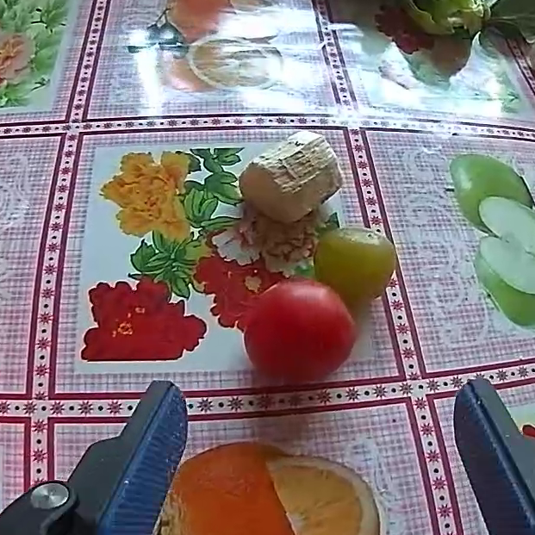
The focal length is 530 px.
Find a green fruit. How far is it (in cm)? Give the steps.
Pixel: (355, 263)
Edges: (322, 230), (384, 289)
Span in the image = √((384 − 322)² + (289 − 230)²) = 86 px
Physical span ≈ 2.9 cm
Distance from the camera = focal length × physical span / span in the image = 530 × 2.9 / 86 = 17.9 cm
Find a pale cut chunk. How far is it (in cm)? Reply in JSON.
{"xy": [292, 188], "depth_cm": 18.3}
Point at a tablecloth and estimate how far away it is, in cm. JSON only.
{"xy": [519, 119], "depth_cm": 26.4}
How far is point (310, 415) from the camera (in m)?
0.16
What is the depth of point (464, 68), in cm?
27.9
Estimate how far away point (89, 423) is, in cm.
14.6
